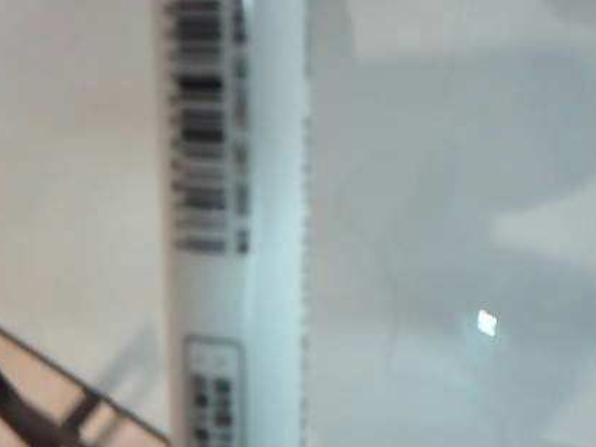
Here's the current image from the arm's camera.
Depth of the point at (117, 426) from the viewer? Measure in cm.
121.6 cm
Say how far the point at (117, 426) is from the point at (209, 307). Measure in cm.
124.9 cm
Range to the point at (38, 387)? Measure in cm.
127.2 cm
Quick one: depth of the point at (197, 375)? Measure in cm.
7.1 cm
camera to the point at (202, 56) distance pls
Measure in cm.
6.7 cm
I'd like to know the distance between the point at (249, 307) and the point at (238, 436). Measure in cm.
1.4 cm
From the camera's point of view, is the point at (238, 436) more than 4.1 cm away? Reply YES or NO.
YES
